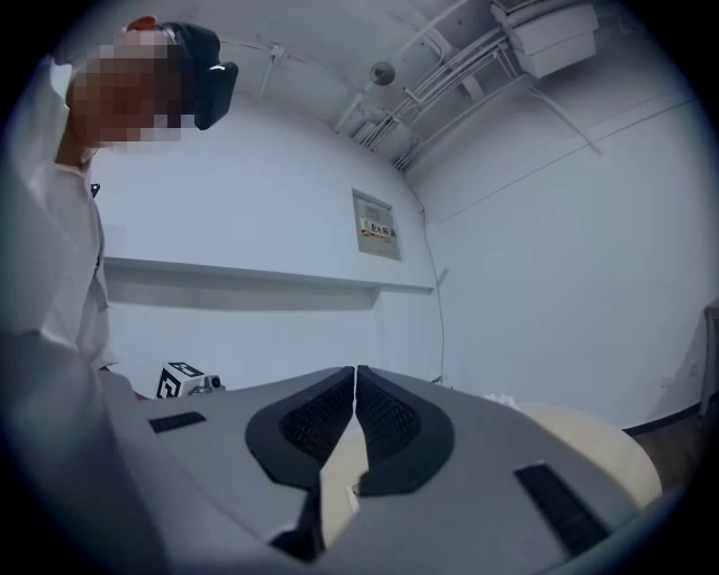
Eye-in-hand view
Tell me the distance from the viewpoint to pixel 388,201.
The distance between the lens and pixel 388,201 is 150.3 cm.
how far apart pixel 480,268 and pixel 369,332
The estimated distance from pixel 369,332 to pixel 480,268 is 110.2 cm.
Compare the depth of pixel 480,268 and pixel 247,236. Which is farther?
For pixel 480,268 versus pixel 247,236, the deeper object is pixel 480,268.
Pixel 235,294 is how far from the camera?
The camera sees pixel 235,294 at a depth of 72.3 cm.
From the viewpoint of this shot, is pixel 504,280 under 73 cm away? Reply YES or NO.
NO
